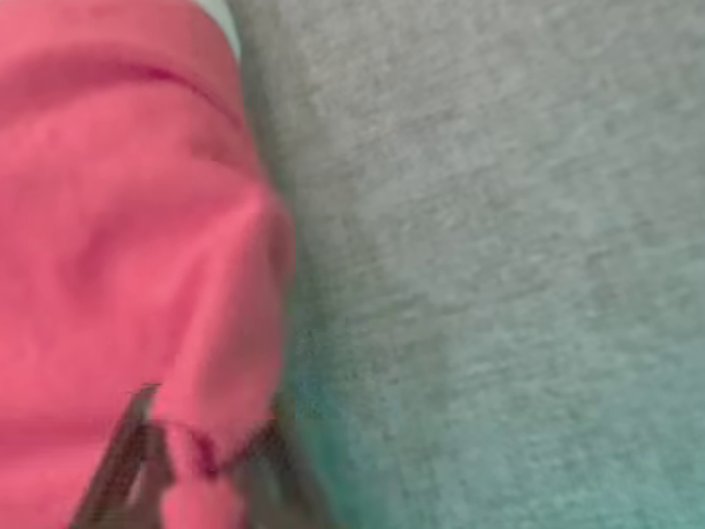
The surface at [310, 355] is at a depth of 107mm.
Along the camera's viewing axis, the surface at [212, 28] is 112mm out.
The camera sees the surface at [538, 12] at a depth of 113mm.
In the real scene, the surface at [7, 354] and the surface at [538, 12] are separated by 81mm, point to point.
From the viewpoint of this photo, the surface at [560, 212] is 103mm away.
The distance from the camera to the surface at [278, 133] minus the distance to the surface at [7, 354] comes out to 30mm.
